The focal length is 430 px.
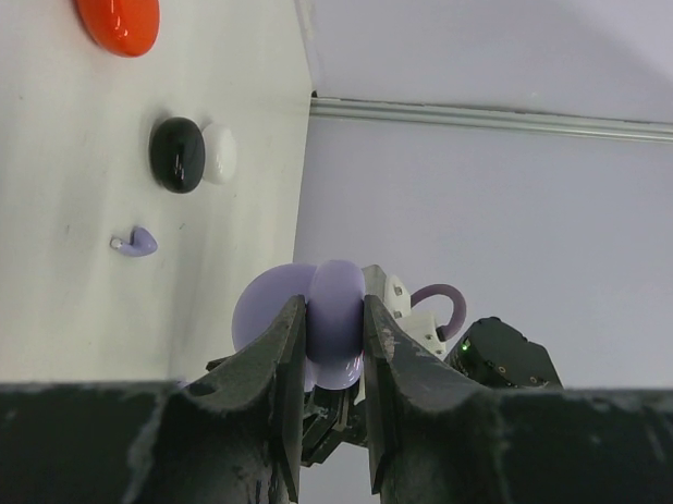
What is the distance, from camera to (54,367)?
0.640 feet

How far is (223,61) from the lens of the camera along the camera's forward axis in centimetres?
36.6

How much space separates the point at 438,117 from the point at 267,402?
907 mm

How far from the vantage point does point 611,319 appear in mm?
833

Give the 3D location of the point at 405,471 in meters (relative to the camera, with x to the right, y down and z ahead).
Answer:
(0.011, 0.036, 0.070)

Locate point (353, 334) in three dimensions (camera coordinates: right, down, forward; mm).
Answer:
(5, 27, 138)

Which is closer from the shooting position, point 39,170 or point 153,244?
point 39,170

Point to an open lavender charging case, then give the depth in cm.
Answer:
(313, 331), 13.7 cm

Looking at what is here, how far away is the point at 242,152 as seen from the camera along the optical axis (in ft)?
1.456

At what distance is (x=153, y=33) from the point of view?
21.5 cm

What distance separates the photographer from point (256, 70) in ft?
1.531

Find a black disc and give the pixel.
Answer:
[178,154]

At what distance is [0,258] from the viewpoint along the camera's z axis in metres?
0.160

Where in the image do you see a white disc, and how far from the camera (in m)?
(219, 154), 0.331 m

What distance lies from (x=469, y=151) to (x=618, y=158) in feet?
1.012

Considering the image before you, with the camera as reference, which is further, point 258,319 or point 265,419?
point 258,319

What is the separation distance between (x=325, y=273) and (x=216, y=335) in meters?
0.300

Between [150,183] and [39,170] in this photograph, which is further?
[150,183]

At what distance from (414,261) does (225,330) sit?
507 mm

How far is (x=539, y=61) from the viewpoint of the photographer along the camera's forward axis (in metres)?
0.714
